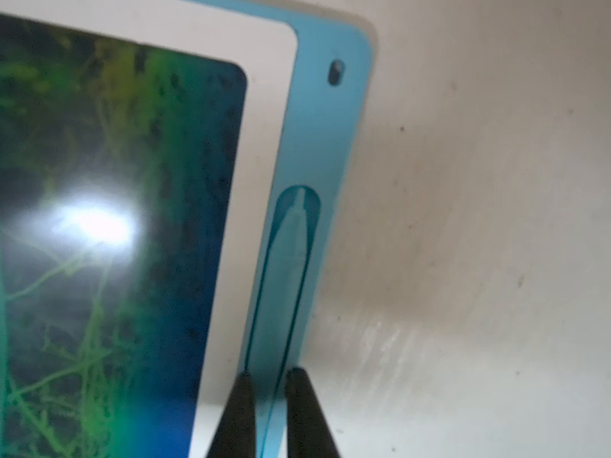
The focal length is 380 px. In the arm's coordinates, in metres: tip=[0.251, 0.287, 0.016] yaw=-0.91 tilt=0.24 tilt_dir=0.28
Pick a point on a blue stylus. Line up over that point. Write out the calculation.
Blue stylus: at (288, 268)
Where the gripper would land: (259, 368)
Error right in the picture ≈ 0.007 m
Error up in the picture ≈ 0.029 m
Picture right, in the arm's axes = (cos(yaw), sin(yaw)) = (cos(-0.91), sin(-0.91)) = (0.614, -0.790)
Picture up, in the arm's axes = (-sin(yaw), cos(yaw)) = (0.790, 0.614)
Move = error right * picture right + error up * picture up = 0.007 * (0.614, -0.790) + 0.029 * (0.790, 0.614) = (0.027, 0.012) m
New position = tip + move = (0.251, 0.287) + (0.027, 0.012) = (0.278, 0.299) m
Length of the move = sqrt(0.027^2 + 0.012^2) = 0.030 m
Lined up already (within 0.02 m)? 0.030 >= 0.02, so no
